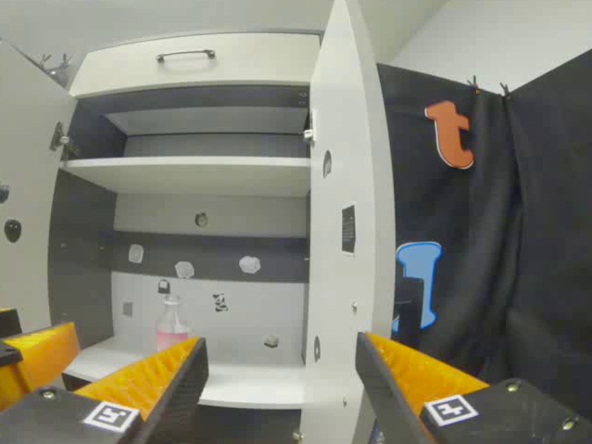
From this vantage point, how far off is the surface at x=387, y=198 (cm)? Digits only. 19.6
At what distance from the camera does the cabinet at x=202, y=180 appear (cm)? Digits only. 54.4
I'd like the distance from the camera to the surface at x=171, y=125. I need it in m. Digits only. 0.617
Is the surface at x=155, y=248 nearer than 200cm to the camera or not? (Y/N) Y
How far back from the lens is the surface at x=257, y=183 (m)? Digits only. 0.578
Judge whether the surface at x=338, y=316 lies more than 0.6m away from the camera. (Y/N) N
